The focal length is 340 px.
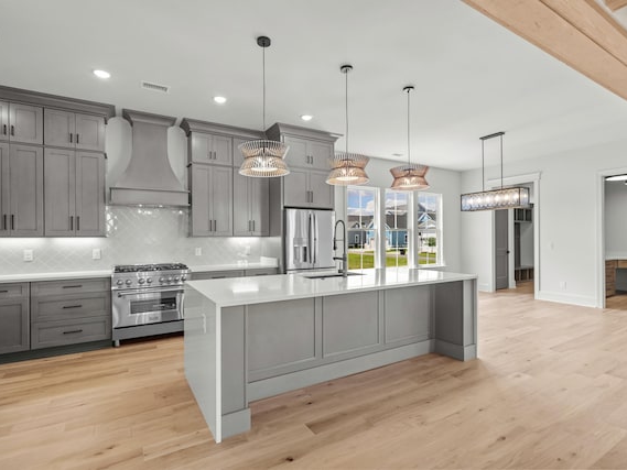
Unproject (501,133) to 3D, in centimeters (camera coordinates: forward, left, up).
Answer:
(526, -287, 154)

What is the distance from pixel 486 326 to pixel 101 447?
4630 millimetres

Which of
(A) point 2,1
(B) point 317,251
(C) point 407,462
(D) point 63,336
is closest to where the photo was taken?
(C) point 407,462

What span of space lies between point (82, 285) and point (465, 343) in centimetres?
422

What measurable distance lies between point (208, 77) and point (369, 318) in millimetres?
2837

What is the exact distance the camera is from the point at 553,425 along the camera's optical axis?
7.59 ft

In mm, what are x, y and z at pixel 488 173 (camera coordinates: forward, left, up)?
(7618, -3867, 1363)

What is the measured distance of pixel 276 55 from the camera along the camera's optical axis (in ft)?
9.80

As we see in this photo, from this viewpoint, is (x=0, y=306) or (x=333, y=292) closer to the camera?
(x=333, y=292)

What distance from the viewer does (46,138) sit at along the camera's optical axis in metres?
3.89

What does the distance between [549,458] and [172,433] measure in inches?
90.3

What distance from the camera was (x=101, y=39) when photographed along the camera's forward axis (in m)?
2.74

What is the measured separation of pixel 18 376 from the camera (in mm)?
3187

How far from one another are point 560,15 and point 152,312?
458 cm

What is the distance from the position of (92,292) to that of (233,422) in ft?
8.91

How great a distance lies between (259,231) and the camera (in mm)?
5183

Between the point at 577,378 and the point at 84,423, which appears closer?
the point at 84,423

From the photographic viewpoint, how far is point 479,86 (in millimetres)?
3595

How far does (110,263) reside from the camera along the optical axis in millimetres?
4521

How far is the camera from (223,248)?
207 inches

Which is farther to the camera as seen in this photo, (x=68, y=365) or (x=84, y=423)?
(x=68, y=365)

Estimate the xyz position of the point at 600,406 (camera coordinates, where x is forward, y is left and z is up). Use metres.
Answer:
(2.57, -2.13, -1.28)

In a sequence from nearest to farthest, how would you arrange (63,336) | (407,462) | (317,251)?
(407,462)
(63,336)
(317,251)
